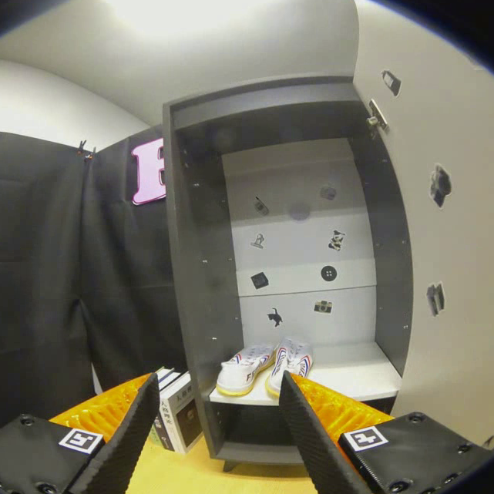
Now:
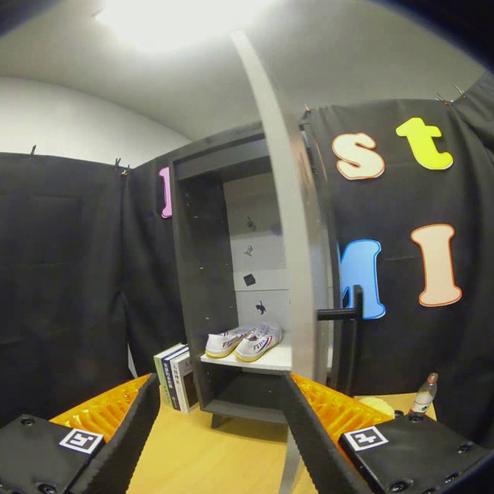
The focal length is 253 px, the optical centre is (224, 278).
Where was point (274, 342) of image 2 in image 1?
[311, 364]
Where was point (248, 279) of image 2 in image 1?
[258, 279]
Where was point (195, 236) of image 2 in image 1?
[195, 214]
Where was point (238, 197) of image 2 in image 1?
[242, 173]
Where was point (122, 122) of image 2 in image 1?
[93, 108]
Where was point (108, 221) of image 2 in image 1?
[66, 211]
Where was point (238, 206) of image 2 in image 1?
[242, 184]
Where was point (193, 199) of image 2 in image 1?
[192, 160]
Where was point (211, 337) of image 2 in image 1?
[226, 368]
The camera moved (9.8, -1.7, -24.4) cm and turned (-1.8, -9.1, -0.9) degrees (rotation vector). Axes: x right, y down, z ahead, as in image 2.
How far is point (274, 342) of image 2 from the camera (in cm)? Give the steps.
Same point in image 1: (311, 364)
Lens distortion: too large to triangulate
Estimated depth ≈ 66.5 cm
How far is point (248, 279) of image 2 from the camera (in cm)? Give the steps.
Same point in image 1: (258, 279)
Lens distortion: small
Without the rotation = (258, 279) rotated by (1.8, 9.1, 0.9) degrees = (300, 272)
Shift in x = 300 - 248 = 52 px
Pixels from centre = 300 - 224 = 76 px
Depth = (focal length · move right - pixels from centre · move ahead) / shift = (253 · 9.8 - 76 · (-24.4)) / 52 = (2479.4 - (-1854.4)) / 52 = 4333.8 / 52 = 83.3 cm
